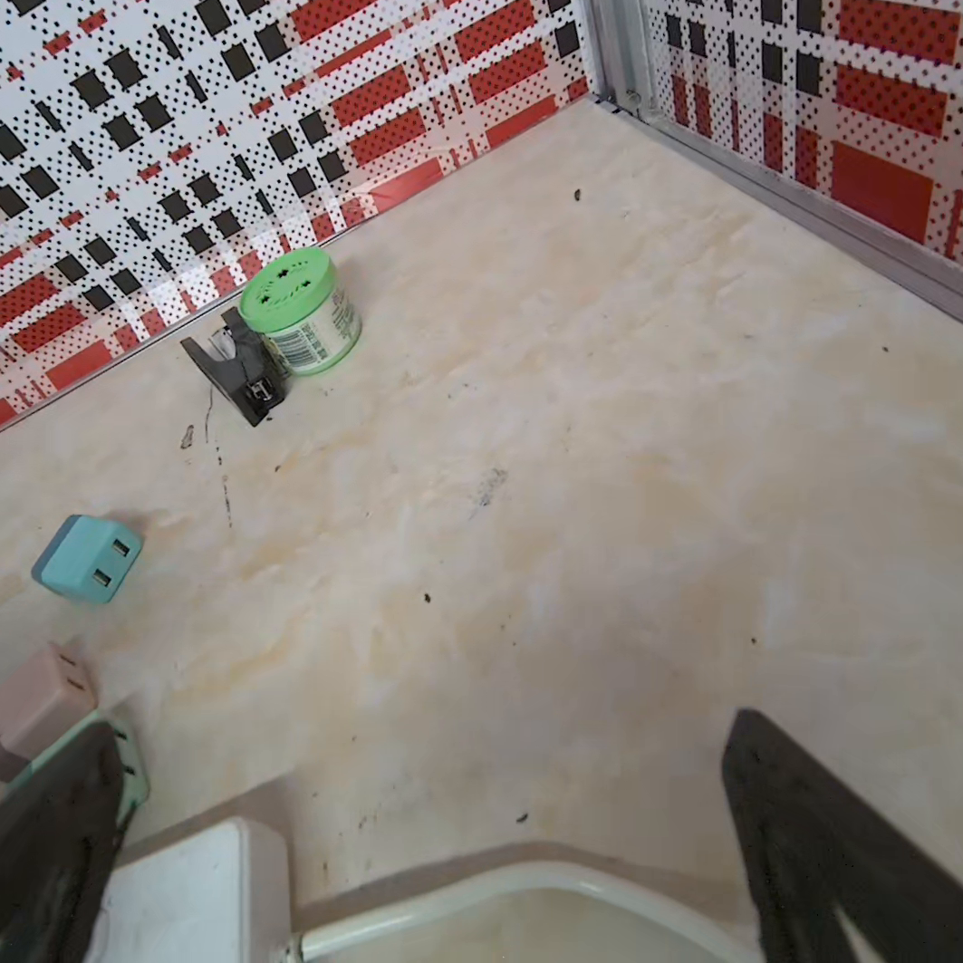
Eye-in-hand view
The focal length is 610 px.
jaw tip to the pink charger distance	10.5 inches
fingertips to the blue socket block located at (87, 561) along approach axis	8.1 inches
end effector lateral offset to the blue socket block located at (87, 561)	left: 7.1 inches
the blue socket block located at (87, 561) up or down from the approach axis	down
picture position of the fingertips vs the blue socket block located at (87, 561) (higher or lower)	lower
